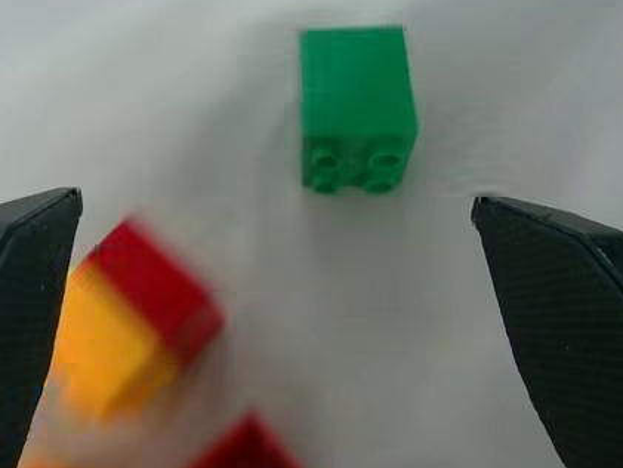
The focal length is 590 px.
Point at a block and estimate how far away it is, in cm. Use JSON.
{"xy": [355, 104], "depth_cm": 16.8}
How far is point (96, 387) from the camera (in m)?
0.133
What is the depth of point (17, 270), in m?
0.073
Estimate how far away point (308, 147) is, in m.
0.171
